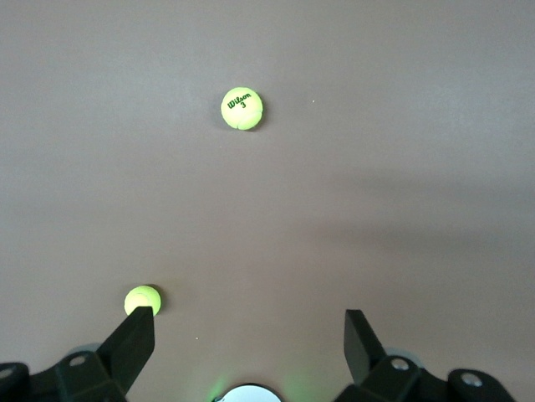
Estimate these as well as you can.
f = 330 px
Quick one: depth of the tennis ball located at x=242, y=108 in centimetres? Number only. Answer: 51.5
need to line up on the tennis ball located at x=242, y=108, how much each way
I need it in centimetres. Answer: left 3.4, up 18.3
